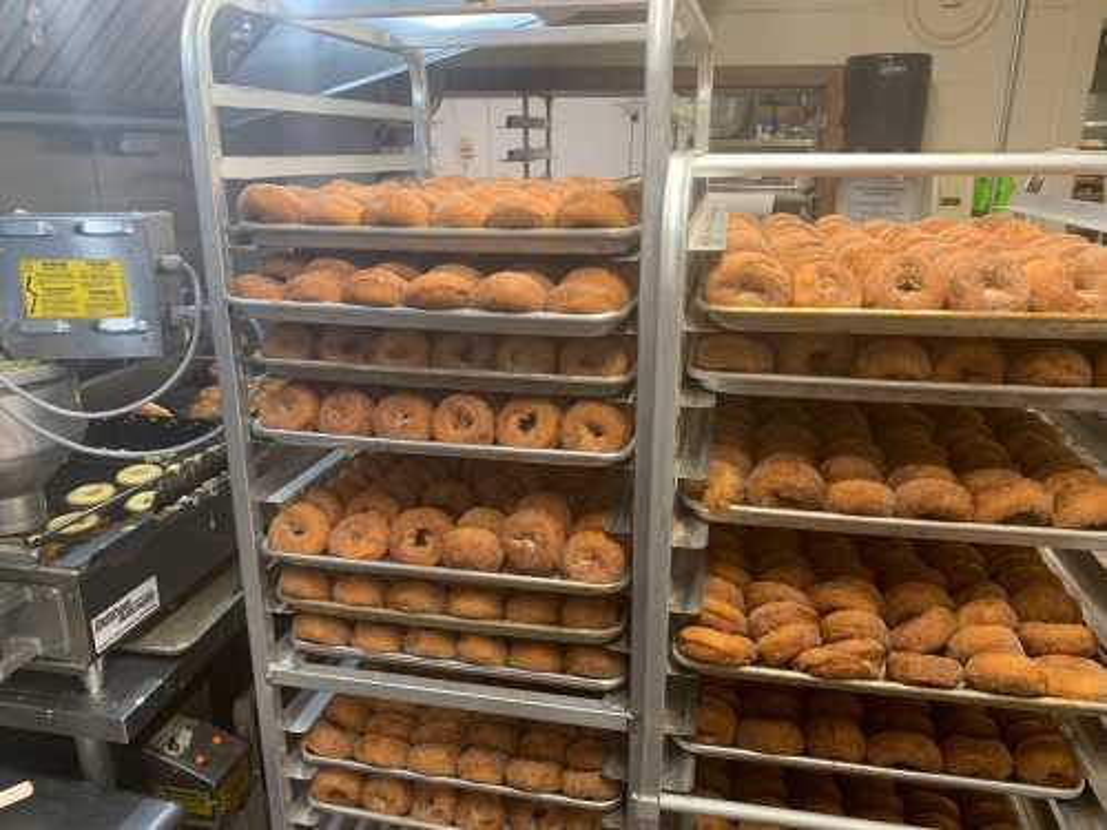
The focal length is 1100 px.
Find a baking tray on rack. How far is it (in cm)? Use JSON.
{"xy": [877, 773], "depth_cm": 122.5}
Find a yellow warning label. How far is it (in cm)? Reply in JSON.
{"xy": [74, 288], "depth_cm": 135.3}
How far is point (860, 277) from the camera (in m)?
1.158
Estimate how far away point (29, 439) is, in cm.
131.1
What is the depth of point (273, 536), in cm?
133.2
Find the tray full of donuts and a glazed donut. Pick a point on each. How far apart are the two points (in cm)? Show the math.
Tray full of donuts: pixel (446, 213), depth ≈ 122.3 cm
Glazed donut: pixel (747, 282), depth ≈ 113.2 cm
Difference in the image plane ≈ 33.0 cm
Depth difference = 122.3 − 113.2 = 9.1 cm
Distance = √(difference in the image plane² + depth difference²) = √(33.0² + 9.1²) = 34.2 cm
